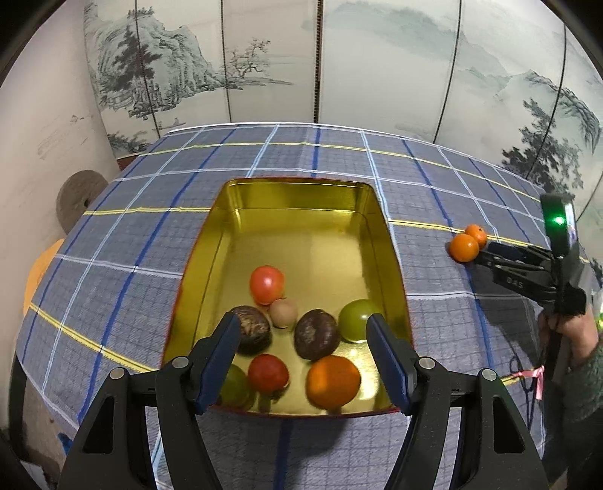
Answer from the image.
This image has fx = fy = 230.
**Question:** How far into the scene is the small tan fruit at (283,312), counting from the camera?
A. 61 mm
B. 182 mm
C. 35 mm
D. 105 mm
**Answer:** B.

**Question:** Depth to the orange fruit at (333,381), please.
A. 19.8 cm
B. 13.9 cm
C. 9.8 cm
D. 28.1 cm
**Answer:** B.

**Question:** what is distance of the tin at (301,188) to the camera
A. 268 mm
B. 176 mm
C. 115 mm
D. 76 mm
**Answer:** A.

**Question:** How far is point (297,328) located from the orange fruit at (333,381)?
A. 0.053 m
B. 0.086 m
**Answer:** A.

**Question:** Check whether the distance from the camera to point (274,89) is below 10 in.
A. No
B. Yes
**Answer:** A.

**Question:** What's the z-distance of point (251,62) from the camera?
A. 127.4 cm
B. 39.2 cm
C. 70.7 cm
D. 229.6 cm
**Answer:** C.

